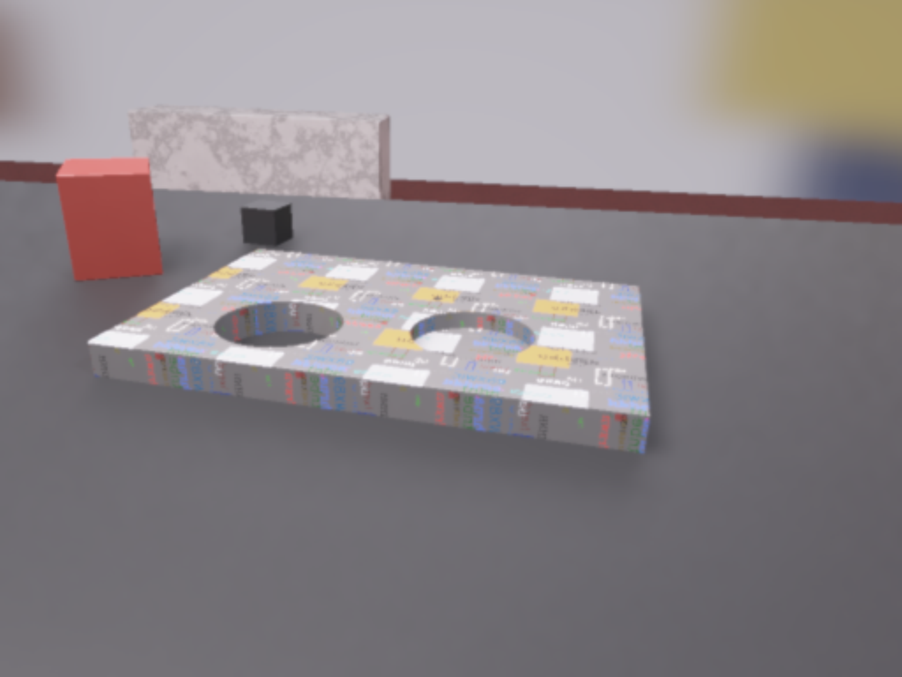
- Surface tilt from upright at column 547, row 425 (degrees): 0 degrees
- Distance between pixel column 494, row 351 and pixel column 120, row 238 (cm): 20.3 cm
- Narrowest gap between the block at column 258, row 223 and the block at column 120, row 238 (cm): 4.6 cm
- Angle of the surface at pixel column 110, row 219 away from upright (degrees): 0 degrees
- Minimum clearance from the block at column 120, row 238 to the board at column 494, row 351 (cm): 4.5 cm
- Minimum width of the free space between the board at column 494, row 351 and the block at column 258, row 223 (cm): 5.4 cm
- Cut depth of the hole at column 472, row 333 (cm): 0.7 cm
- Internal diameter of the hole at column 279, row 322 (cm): 4.9 cm
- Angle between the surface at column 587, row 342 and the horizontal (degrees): 0 degrees
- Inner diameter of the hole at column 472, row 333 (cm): 4.8 cm
